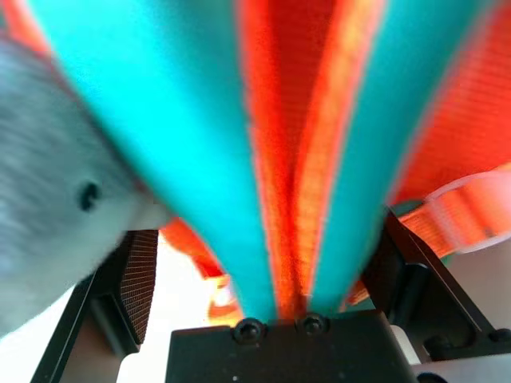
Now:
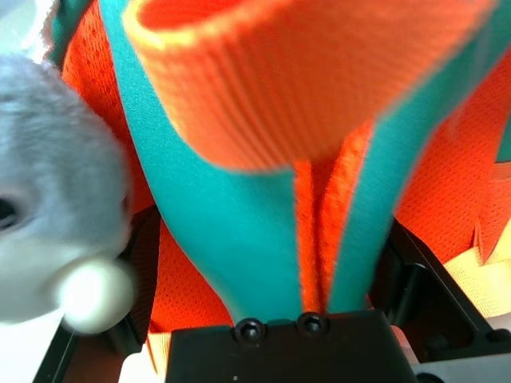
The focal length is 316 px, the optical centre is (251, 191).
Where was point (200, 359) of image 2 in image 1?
on the gripper
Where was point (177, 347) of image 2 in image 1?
on the gripper
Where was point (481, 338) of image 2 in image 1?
on the gripper
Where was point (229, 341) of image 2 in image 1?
on the gripper
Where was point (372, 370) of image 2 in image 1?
on the gripper
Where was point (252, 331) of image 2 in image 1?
on the gripper
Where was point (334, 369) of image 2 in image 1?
on the gripper
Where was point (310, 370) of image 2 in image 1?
on the gripper
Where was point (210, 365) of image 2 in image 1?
on the gripper
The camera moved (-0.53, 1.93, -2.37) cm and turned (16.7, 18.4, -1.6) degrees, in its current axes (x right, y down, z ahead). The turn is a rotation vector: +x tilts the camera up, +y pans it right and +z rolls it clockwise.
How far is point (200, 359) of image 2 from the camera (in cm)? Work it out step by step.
In image 1: it moves with the camera, so can't triangulate
Depth by eye ≈ 6.1 cm
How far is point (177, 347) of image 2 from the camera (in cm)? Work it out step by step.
In image 1: it moves with the camera, so can't triangulate
Depth by eye ≈ 6.4 cm
